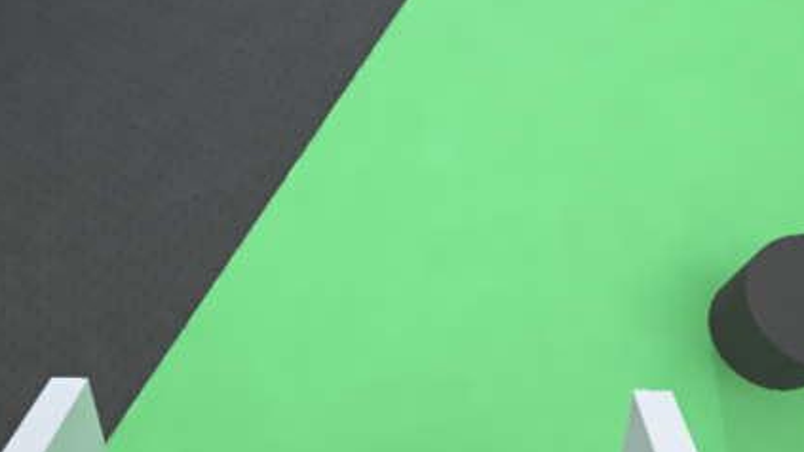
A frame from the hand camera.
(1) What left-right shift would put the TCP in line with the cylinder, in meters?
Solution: About 0.090 m to the right.
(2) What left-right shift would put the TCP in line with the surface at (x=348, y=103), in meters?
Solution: About 0.014 m to the left.
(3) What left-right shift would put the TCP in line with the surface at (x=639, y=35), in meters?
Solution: About 0.078 m to the right.
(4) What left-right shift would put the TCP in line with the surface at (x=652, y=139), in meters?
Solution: About 0.077 m to the right.
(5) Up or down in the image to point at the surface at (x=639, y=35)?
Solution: Up, in the camera frame.
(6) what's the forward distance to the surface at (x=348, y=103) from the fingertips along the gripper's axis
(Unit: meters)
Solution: Looks like 0.123 m.
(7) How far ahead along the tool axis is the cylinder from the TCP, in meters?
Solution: The cylinder is 0.038 m ahead.
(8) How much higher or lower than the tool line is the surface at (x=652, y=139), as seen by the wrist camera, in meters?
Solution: 0.003 m up in the tool frame.
